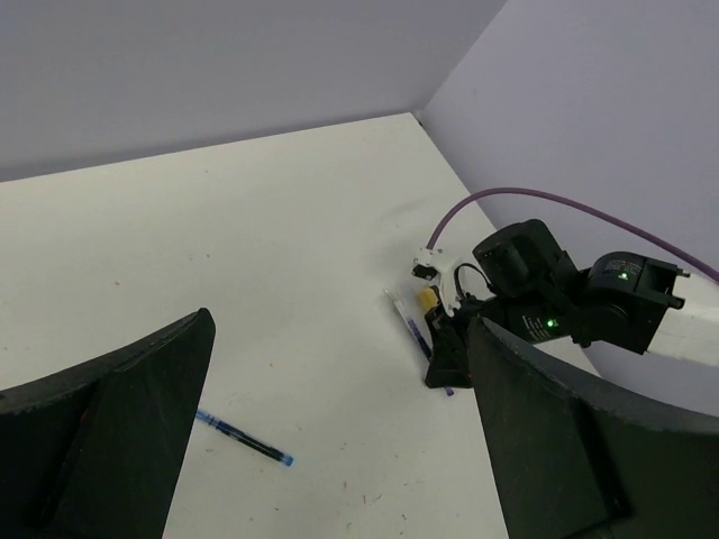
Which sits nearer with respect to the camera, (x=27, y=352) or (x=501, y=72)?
(x=27, y=352)

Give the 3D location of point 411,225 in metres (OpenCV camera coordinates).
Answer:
(0.086, -0.075, 0.704)

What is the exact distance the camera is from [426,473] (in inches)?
20.44

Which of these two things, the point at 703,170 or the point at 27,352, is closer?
the point at 27,352

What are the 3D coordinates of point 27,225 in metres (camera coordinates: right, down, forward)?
(-0.333, -0.048, 0.438)

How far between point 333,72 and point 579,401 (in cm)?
61.3

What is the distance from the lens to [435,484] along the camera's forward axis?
519 mm

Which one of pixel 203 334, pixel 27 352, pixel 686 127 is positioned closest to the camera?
pixel 203 334

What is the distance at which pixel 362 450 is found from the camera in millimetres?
496

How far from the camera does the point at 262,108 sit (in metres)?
0.593

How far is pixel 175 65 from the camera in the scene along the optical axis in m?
0.448

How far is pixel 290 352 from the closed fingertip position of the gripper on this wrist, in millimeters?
374

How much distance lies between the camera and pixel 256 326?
1.654 ft

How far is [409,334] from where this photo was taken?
602 millimetres

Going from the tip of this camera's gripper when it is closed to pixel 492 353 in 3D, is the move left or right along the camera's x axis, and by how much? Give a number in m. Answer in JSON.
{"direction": "right", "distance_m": 0.043}

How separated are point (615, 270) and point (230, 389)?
388mm

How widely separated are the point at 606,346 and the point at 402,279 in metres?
0.418

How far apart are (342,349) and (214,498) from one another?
0.211 meters

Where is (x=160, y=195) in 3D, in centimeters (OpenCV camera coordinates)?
(-23.5, -9.1, 52.1)

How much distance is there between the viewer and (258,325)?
506 mm

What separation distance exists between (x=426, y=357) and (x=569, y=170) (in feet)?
1.321

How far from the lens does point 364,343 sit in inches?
22.12

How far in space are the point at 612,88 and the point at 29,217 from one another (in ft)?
2.517

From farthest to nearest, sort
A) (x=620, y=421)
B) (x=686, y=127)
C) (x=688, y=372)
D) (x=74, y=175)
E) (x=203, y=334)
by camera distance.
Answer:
(x=688, y=372)
(x=686, y=127)
(x=74, y=175)
(x=203, y=334)
(x=620, y=421)

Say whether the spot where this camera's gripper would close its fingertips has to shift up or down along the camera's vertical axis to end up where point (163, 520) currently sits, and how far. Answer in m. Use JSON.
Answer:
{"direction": "down", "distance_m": 0.048}

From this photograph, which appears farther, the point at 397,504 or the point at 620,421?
the point at 397,504

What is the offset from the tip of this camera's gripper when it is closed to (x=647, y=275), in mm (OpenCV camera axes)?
(254, -15, 224)
